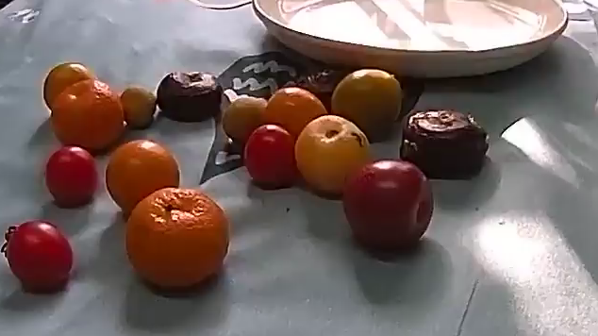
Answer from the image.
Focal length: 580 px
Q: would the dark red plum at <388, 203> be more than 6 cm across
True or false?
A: False.
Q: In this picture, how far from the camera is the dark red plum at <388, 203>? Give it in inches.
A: Approx. 9.6 in.
